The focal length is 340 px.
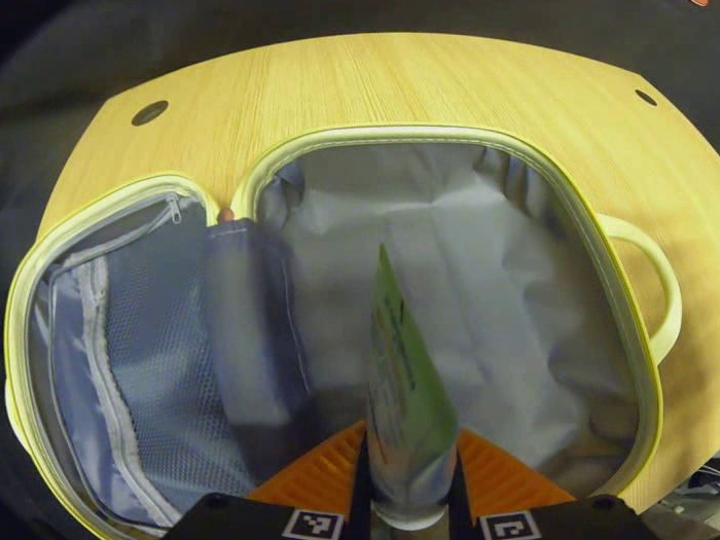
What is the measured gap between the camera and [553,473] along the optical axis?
145mm

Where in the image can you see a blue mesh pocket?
(153, 355)

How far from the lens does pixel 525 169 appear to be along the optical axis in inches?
7.95

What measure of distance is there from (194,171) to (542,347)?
335 mm

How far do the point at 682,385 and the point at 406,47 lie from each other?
58.5cm

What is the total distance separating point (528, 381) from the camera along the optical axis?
0.182 meters

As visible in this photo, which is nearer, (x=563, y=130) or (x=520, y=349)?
(x=520, y=349)

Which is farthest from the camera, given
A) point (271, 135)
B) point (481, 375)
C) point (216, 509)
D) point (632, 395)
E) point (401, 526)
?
point (271, 135)

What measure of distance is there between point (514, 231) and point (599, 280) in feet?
0.260

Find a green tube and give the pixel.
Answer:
(400, 386)

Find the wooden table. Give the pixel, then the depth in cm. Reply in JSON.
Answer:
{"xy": [421, 77], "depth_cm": 33.5}

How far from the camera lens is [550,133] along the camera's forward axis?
305 millimetres

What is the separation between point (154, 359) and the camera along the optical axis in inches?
6.59

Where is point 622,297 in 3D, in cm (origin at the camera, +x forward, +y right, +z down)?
(14.0, 14.5, 1.5)

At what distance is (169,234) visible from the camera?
0.644 ft

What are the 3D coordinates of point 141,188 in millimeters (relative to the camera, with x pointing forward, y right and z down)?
(184, -153, -65)

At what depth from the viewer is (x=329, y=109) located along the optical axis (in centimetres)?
30.6

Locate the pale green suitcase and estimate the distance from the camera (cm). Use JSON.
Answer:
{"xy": [637, 324], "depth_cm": 13.0}

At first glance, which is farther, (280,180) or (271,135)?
(271,135)

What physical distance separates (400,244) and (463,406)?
5.24 inches

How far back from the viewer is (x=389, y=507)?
86 mm
